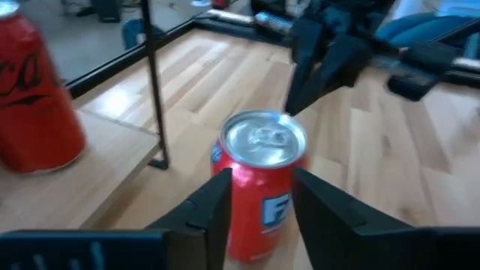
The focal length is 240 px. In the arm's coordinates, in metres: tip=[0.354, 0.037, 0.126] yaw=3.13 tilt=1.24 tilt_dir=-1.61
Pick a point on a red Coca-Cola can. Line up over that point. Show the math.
Red Coca-Cola can: at (34, 97)
Where the gripper would land: below the image
Offset right in the image ~ -0.156 m
Offset up in the image ~ 0.074 m
Image right, in the arm's axes = (cos(yaw), sin(yaw)) = (cos(3.13), sin(3.13)) = (-1.000, 0.012)
Image up, in the arm's axes = (-sin(yaw), cos(yaw)) = (-0.012, -1.000)
Move = offset right * image right + offset up * image up = -0.156 * (-1.000, 0.012) + 0.074 * (-0.012, -1.000) = (0.155, -0.076) m
Goal = tip + move = (0.354, 0.037) + (0.155, -0.076) = (0.509, -0.039) m
Length of the move = sqrt(0.155**2 + (-0.076)**2) = 0.173 m
Lined up already (within 0.02 m)? 0.173 >= 0.02, so no
